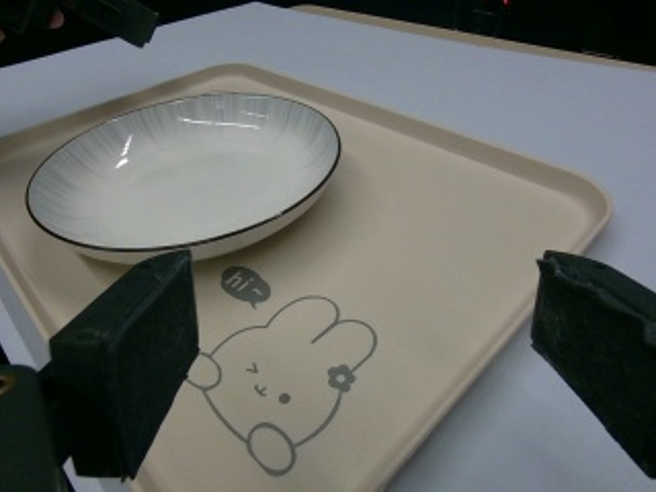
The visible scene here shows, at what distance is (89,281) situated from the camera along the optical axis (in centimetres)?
23.6

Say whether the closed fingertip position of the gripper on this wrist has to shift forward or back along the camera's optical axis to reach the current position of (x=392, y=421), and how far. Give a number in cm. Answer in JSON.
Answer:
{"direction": "forward", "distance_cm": 5.3}

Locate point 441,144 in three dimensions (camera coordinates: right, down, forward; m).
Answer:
(0.080, -0.071, 0.313)

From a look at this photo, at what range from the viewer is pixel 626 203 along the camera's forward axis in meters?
0.258

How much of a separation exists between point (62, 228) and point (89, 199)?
0.163 feet

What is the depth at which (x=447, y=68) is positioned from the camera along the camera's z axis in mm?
442

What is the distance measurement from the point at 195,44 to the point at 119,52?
0.096 meters

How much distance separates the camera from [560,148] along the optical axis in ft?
1.024

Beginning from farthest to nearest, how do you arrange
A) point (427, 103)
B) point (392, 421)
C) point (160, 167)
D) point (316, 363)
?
point (427, 103)
point (160, 167)
point (316, 363)
point (392, 421)

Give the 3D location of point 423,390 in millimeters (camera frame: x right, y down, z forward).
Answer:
(37, 56, 174)

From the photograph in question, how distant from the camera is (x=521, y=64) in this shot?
434 mm

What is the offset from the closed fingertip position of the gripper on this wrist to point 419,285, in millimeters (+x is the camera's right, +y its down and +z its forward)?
(36, 13, 105)

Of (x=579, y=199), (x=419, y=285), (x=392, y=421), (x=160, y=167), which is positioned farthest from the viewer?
(x=160, y=167)

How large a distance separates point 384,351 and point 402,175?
5.58 inches

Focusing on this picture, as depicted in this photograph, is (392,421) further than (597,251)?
No

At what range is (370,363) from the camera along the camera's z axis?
18.5 cm

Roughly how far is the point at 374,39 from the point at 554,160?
1.033 ft

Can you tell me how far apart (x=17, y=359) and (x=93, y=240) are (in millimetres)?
80

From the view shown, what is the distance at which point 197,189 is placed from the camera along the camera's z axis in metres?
0.298

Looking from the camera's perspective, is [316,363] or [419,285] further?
[419,285]

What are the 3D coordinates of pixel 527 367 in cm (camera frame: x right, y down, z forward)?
(8.1, 4.9, 18.0)

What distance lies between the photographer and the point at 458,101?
1.259ft

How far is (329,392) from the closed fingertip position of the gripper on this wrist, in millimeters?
82

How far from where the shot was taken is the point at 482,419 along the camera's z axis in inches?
6.47

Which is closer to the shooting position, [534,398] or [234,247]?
[534,398]

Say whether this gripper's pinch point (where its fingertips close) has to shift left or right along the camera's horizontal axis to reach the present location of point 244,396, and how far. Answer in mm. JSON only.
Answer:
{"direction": "left", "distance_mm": 42}

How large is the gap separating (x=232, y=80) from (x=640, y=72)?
378mm
